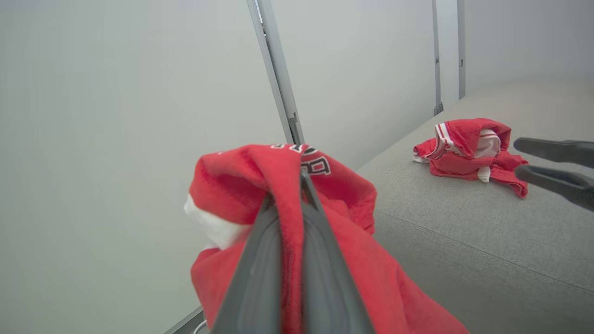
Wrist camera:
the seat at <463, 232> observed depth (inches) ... 13.9
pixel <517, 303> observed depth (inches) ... 11.1
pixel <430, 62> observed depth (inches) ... 49.6
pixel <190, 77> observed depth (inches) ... 22.1
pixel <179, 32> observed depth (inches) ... 20.9
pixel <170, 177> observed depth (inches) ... 22.4
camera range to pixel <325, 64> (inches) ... 31.9
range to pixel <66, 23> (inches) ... 16.0
